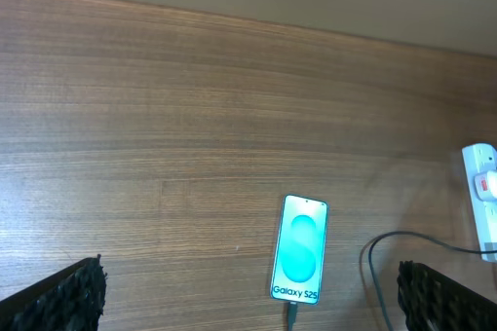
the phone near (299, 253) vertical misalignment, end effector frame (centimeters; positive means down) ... 23.8
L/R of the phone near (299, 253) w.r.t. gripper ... right
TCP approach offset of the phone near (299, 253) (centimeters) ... 27.7
